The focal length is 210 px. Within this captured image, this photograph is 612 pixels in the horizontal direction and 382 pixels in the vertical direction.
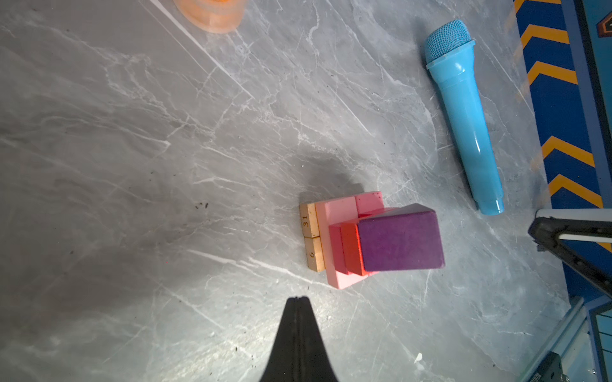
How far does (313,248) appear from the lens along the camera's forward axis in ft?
0.548

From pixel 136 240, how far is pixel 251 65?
14.2 centimetres

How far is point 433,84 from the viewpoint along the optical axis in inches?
11.30

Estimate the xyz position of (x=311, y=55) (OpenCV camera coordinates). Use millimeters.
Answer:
(13, -115, 200)

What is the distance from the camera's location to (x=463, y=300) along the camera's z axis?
0.896 ft

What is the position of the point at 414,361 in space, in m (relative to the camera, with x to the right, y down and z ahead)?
(0.121, 0.170, 0.223)

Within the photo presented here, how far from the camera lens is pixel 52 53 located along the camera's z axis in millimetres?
119

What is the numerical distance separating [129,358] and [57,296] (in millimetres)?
49

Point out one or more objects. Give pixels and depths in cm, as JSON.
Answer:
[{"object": "tower", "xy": [363, 238], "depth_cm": 12.5}, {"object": "smooth blue plastic microphone", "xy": [463, 116], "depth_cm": 26.5}]

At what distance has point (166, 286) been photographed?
0.436 ft

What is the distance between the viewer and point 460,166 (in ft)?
0.979

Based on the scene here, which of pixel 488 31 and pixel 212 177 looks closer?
pixel 212 177

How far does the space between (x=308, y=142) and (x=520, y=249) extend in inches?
16.58

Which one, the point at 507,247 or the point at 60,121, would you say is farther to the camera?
the point at 507,247

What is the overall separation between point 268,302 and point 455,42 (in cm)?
31.9

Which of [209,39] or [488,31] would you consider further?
[488,31]

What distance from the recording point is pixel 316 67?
0.201 meters

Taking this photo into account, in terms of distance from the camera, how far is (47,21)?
4.71 inches
